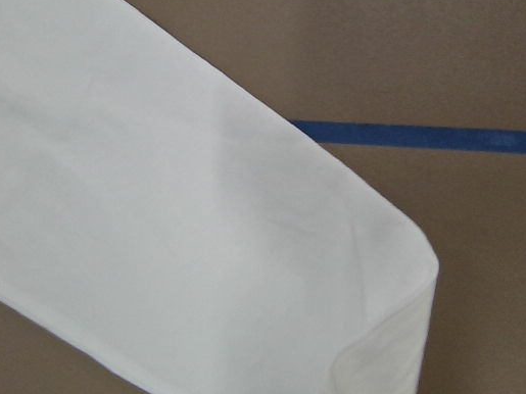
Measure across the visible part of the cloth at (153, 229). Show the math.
Physical size: about 16.6 cm
Opposite edges: (80, 348), (241, 88)
Size in the image = sqrt((241 - 80)^2 + (348 - 88)^2) = 306 px
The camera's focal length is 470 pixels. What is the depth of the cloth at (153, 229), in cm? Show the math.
Distance = focal length * physical size / size in the image = 470 * 16.6 / 306 = 25.5 cm
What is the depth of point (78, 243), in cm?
25.8
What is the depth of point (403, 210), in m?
0.22
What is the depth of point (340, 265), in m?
0.23
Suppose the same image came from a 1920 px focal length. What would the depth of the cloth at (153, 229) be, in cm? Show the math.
Distance = focal length * physical size / size in the image = 1920 * 16.6 / 306 = 104.2 cm
